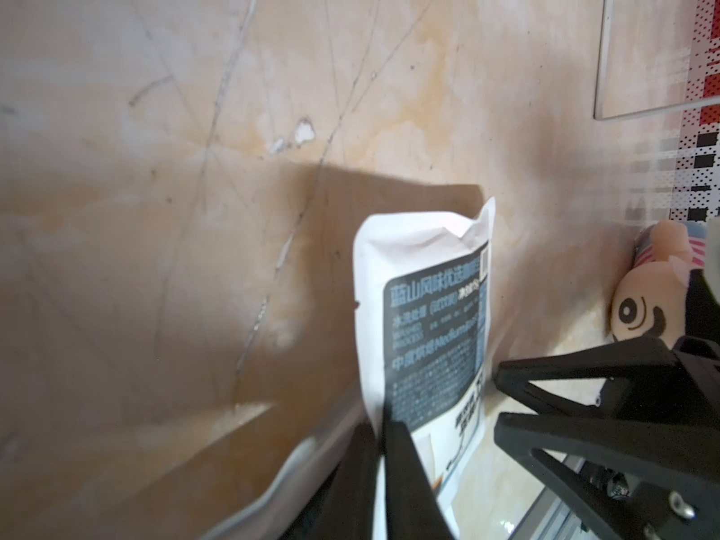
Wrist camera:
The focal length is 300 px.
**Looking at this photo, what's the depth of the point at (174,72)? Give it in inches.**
2.7 in

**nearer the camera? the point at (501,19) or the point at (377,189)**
the point at (377,189)

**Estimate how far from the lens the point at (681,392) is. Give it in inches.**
5.2 in

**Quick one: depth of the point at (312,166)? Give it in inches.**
3.6 in

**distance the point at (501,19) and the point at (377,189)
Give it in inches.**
4.2 in

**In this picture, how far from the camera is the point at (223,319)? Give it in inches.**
3.2 in

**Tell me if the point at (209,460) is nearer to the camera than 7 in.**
yes

